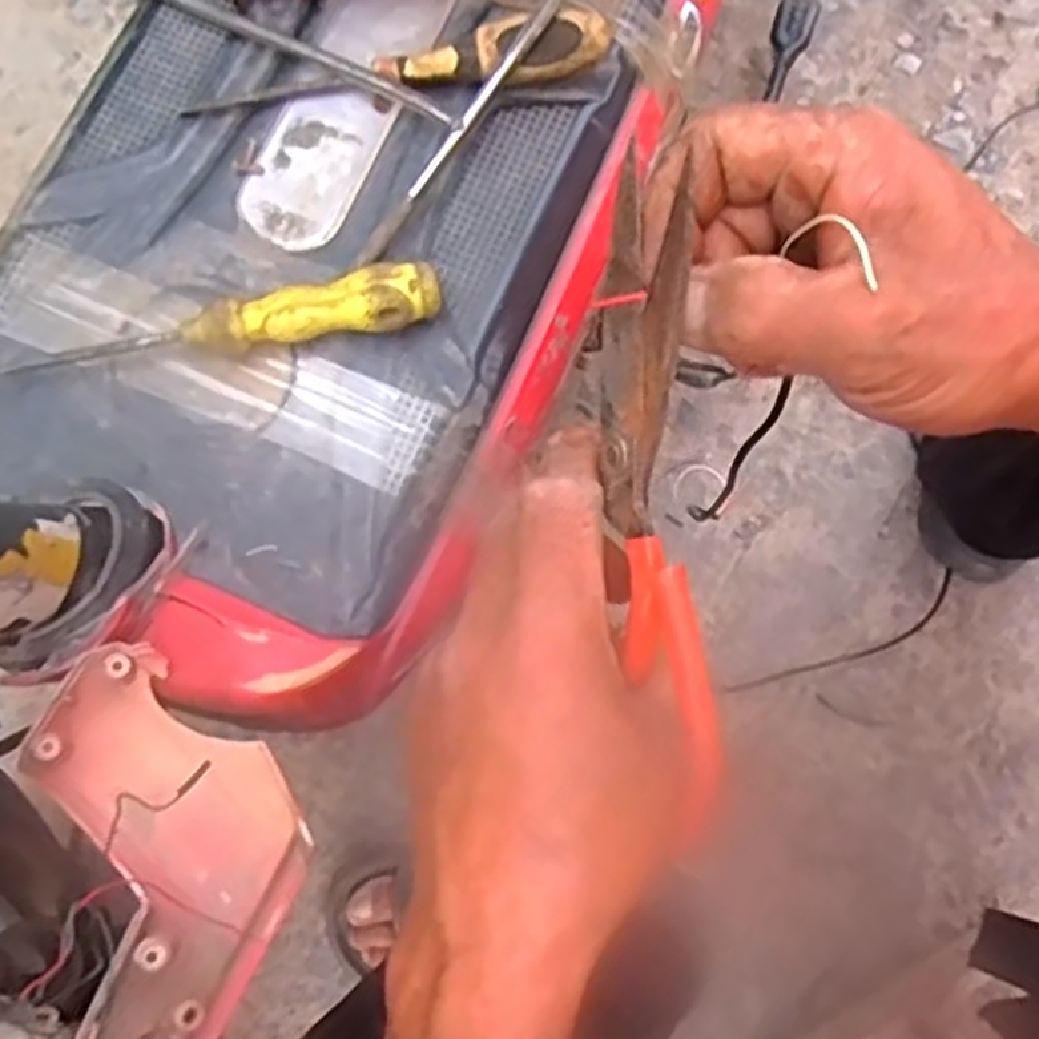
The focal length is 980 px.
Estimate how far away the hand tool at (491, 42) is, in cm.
49.1
